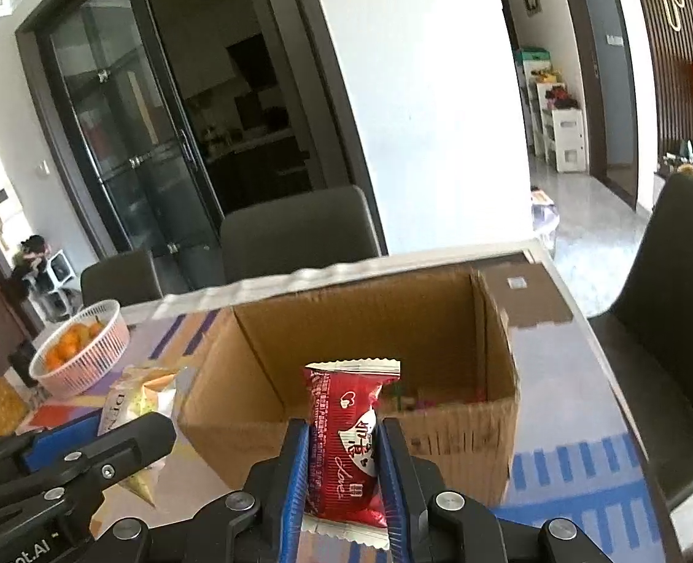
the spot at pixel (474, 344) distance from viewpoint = 34.6 cm
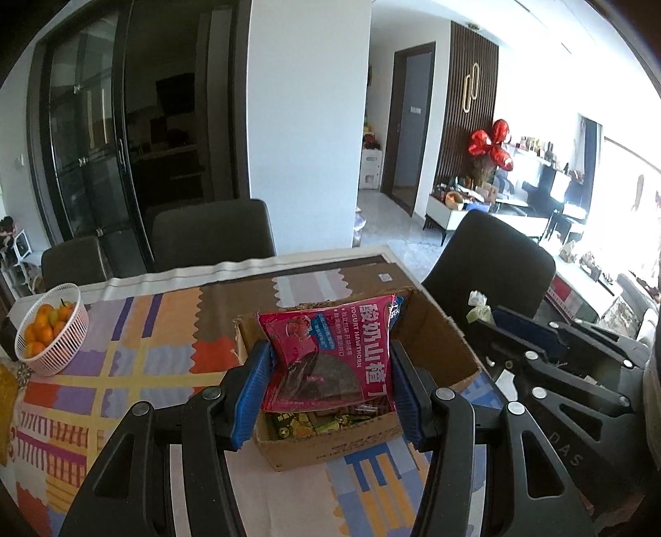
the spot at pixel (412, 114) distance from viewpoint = 269.5 cm
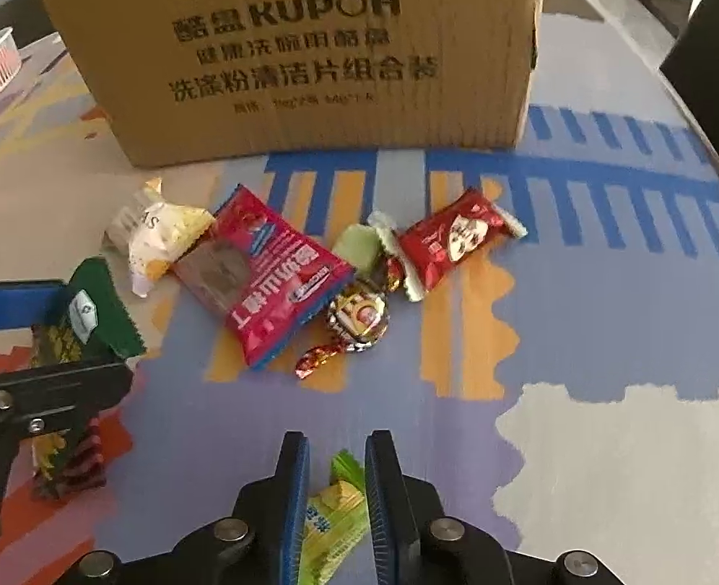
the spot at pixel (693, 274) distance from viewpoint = 17.7 cm
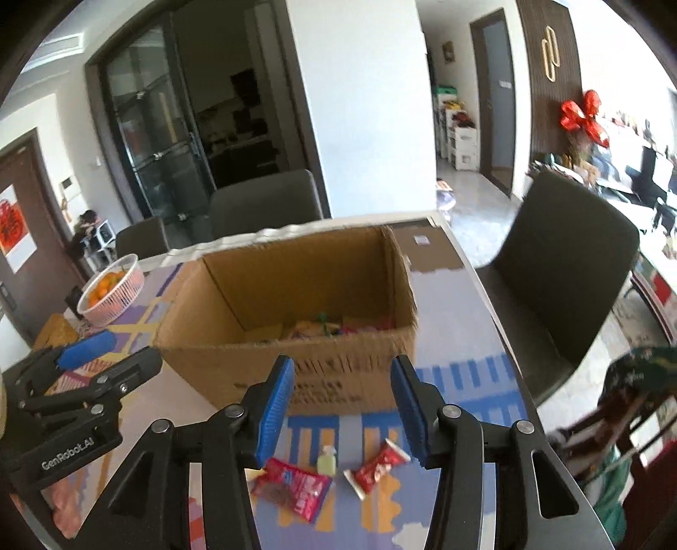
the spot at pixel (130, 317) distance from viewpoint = 49.1 cm
